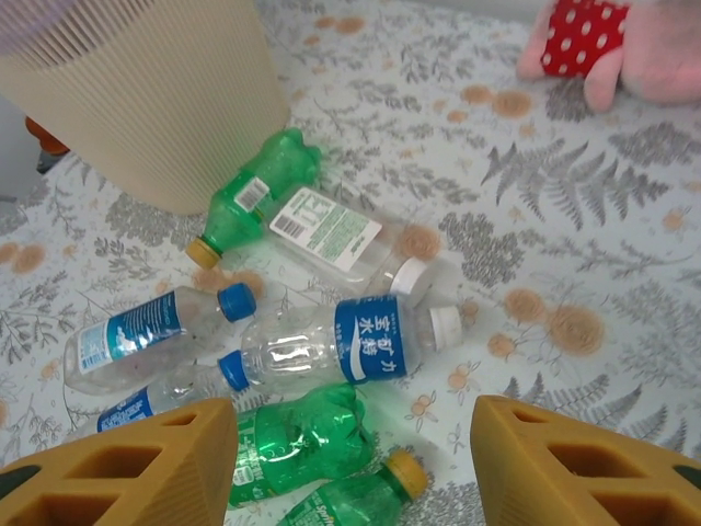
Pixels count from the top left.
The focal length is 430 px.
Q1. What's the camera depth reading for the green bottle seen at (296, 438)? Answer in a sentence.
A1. The green bottle seen at (296, 438) sits about 0.284 m away.

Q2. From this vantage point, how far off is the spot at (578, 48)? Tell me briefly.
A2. Approximately 0.409 m.

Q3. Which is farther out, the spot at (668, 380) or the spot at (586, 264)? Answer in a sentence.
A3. The spot at (586, 264) sits farther back.

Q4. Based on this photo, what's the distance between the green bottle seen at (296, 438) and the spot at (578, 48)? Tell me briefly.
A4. Roughly 0.428 m.

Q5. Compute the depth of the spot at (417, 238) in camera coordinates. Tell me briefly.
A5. Looks like 0.400 m.

